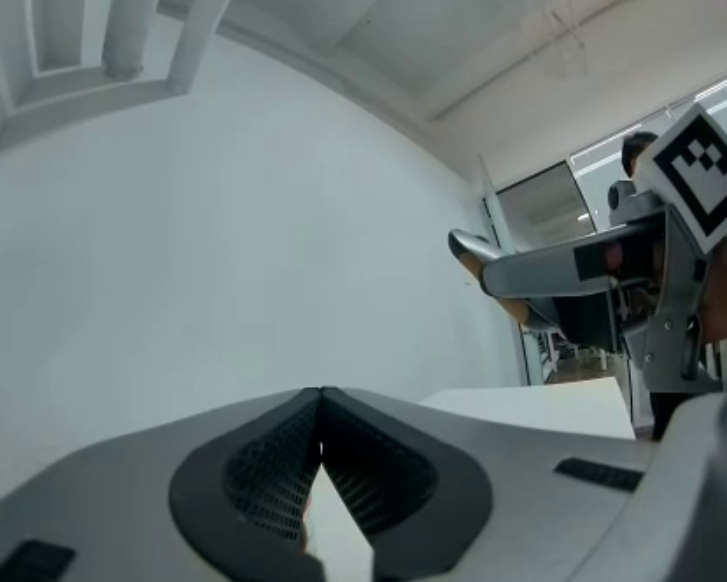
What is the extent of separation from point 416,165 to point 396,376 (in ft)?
4.54

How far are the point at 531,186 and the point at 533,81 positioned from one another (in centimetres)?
115.0

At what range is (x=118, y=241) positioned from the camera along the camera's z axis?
18.24 inches

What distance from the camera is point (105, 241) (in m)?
0.44

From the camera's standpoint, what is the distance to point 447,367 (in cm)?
135.3

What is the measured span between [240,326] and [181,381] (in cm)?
20.7

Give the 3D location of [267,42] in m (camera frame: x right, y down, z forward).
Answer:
(-0.549, -1.553, 1.166)

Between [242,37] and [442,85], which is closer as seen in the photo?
[242,37]

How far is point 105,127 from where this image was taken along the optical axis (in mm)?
440

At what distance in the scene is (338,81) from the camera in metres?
1.61

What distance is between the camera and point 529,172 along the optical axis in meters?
2.46

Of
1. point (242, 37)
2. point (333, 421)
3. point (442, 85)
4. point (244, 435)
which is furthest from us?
point (442, 85)

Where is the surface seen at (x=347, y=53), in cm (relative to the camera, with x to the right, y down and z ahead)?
(-6.5, -208.6, 180.9)

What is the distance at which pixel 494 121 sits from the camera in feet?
8.28

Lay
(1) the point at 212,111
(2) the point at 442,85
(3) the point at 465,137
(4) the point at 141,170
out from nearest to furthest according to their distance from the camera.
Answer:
(4) the point at 141,170 < (1) the point at 212,111 < (2) the point at 442,85 < (3) the point at 465,137

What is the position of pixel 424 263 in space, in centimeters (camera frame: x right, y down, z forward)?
(33.0, -14.3, 141.6)

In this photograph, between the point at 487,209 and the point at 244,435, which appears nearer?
the point at 244,435

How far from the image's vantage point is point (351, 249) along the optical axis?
1.03 meters

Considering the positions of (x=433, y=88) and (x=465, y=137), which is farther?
(x=465, y=137)

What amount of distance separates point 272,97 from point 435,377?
58.29 inches

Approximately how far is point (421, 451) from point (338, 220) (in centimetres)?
101.2

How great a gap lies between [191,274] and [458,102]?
3.44 metres

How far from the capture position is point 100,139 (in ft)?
1.42
